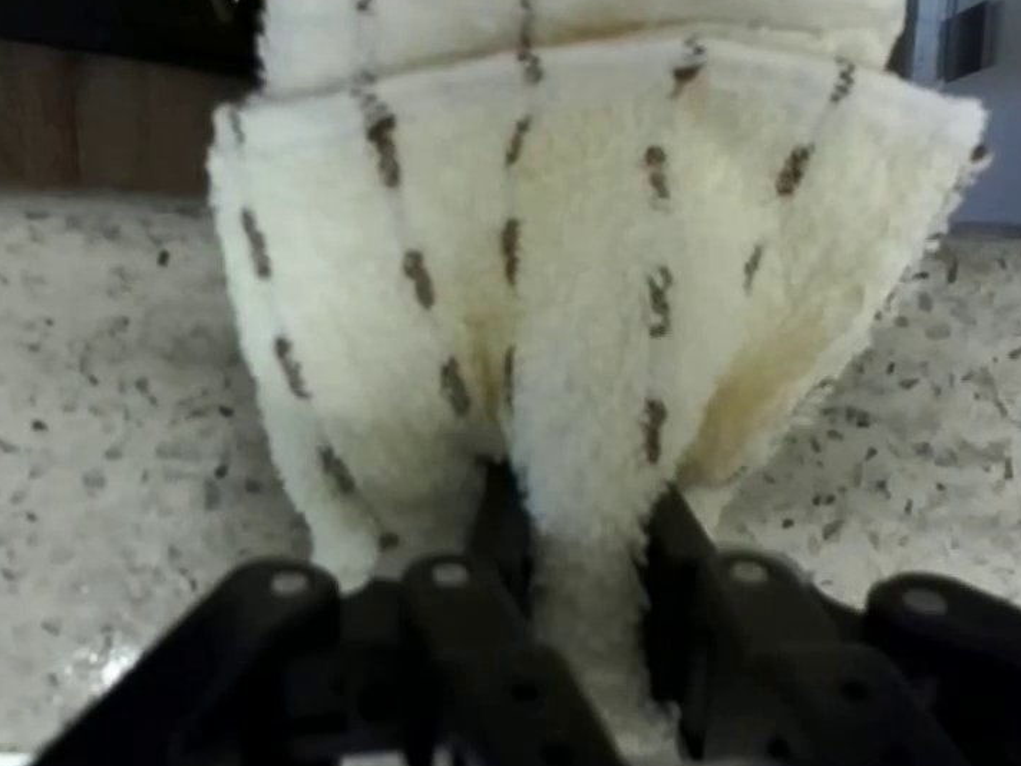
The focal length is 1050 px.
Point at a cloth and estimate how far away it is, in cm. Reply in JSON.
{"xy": [449, 223], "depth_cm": 14.4}
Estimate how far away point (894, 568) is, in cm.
18.6
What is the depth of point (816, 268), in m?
0.145
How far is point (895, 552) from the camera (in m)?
0.186
